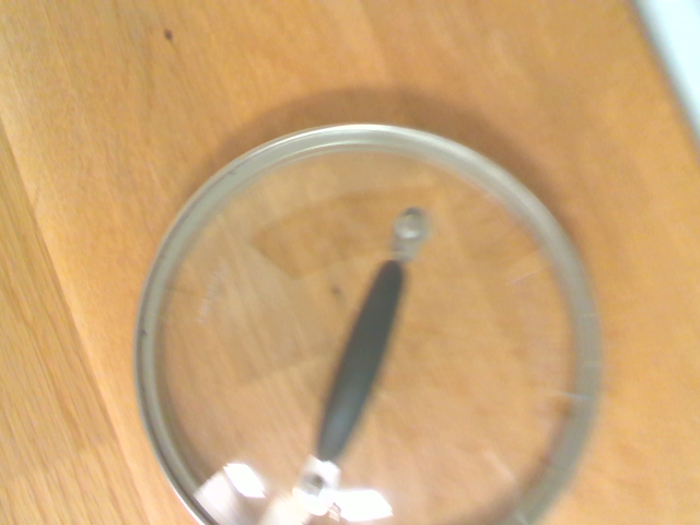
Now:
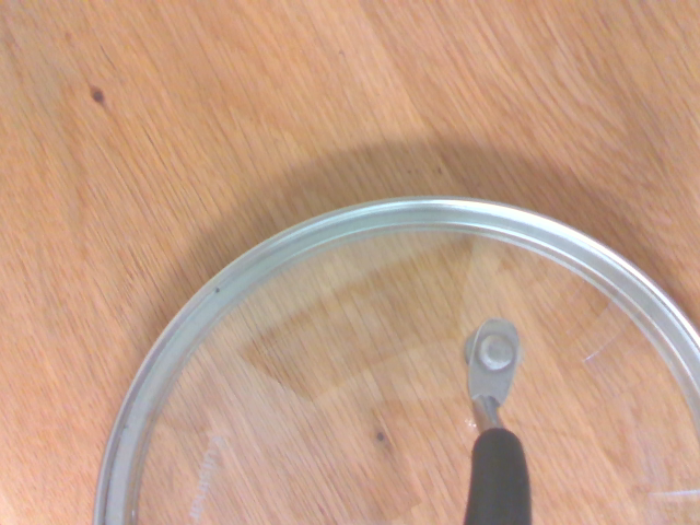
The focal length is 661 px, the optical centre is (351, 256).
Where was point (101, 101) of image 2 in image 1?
[170, 39]
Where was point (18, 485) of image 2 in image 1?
[86, 291]
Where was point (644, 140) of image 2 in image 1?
[547, 106]
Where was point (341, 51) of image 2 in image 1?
[339, 21]
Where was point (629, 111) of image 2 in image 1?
[538, 84]
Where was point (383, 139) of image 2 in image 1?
[361, 85]
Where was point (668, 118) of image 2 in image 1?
[566, 92]
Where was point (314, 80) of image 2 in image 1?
[317, 39]
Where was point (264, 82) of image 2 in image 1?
[282, 37]
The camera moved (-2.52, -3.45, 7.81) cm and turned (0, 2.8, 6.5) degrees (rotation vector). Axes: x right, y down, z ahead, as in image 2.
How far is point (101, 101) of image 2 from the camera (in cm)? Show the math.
Same point in image 1: (170, 39)
Lens distortion: small
Corrected for the turn = (170, 39) rotated by (0, -2.8, -6.5) degrees = (111, 60)
Disparity in y = 60 - 101 = -41 px
Pixels from centre = 60 - 256 = -196 px
Depth = (focal length · move down - pixels from centre · move ahead) / disparity = (661 · (-3.45) - (-196) · 7.81) / (-41) = (-2280.45 - (-1530.76)) / (-41) = -749.69 / (-41) = 18.3 cm
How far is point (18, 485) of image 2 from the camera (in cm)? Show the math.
Same point in image 1: (86, 291)
Lens distortion: small
Corrected for the turn = (86, 291) rotated by (0, -2.8, -6.5) degrees = (54, 324)
Disparity in y = 324 - 485 = -161 px
Pixels from centre = 324 - 256 = 68 px
Depth = (focal length · move down - pixels from centre · move ahead) / disparity = (661 · (-3.45) - 68 · 7.81) / (-161) = (-2280.45 - 531.08) / (-161) = -2811.53 / (-161) = 17.5 cm
